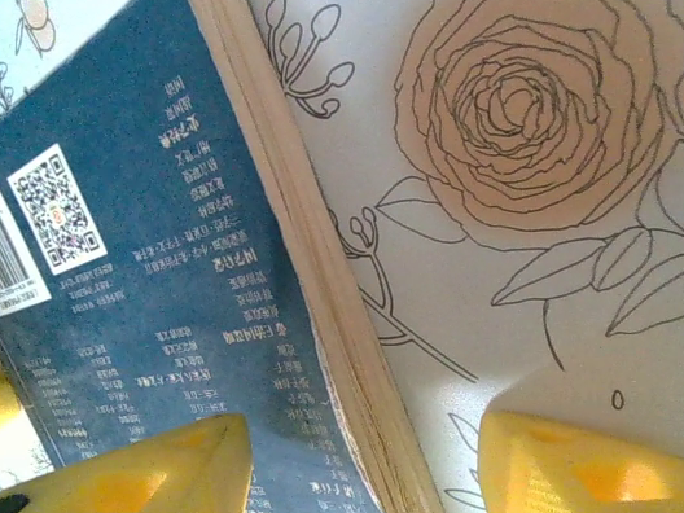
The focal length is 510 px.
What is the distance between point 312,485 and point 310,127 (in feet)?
0.221

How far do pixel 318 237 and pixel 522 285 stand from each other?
3.4 cm

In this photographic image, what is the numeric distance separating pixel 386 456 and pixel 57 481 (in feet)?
0.165

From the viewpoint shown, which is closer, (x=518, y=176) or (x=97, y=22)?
(x=518, y=176)

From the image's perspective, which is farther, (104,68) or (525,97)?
(104,68)

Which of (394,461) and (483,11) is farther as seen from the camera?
(394,461)

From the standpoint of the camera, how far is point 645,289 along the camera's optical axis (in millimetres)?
69

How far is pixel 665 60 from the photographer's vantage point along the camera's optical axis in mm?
59

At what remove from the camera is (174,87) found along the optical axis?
0.272 feet

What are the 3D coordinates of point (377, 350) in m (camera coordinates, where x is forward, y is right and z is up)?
(0.093, 0.007, -0.017)

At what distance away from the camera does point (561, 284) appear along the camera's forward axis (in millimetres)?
75

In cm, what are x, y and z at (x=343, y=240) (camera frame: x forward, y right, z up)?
(9.1, 0.0, 0.3)

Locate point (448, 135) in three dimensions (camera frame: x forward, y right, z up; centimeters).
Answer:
(7.5, 1.6, 1.8)

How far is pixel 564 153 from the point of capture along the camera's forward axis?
2.69 inches

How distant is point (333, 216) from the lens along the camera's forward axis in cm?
9.1

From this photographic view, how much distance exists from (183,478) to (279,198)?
4.2 cm

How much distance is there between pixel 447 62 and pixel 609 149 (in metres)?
0.025

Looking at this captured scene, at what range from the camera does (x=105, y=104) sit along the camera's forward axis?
3.64 inches

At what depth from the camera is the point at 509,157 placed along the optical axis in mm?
72

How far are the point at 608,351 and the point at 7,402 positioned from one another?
190 mm

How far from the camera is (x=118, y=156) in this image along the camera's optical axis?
9.6 cm
